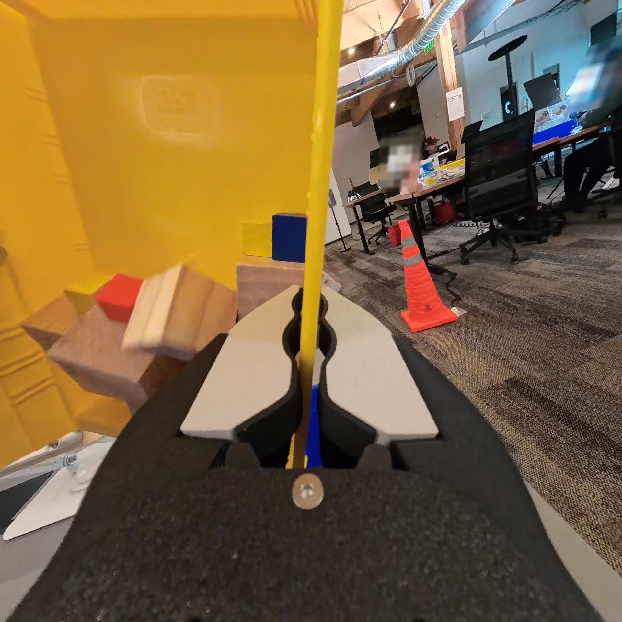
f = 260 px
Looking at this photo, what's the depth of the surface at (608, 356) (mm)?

About 1070 millimetres from the camera.

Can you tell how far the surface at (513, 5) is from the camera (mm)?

Somewhere near 4509 millimetres.

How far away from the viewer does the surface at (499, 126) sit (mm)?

I'd say 1859 millimetres.

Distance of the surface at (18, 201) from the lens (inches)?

It's about 6.4 inches away.

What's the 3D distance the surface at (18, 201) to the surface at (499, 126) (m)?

My estimate is 2.602 metres.

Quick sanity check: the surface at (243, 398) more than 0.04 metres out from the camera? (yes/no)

Yes

